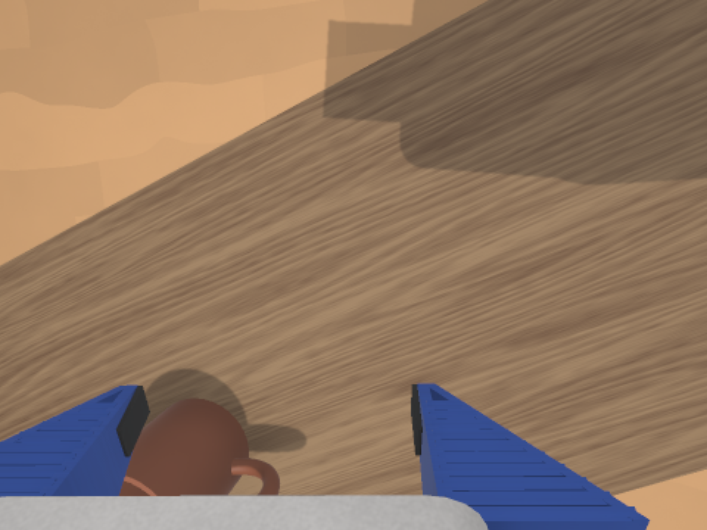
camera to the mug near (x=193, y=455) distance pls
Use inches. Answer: 12.3
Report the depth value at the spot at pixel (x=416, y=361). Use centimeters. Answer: 32.9
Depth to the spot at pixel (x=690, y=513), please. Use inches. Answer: 12.3
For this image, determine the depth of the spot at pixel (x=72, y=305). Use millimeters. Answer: 372
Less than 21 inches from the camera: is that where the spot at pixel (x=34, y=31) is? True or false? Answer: true
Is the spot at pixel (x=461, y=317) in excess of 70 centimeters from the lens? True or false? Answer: false
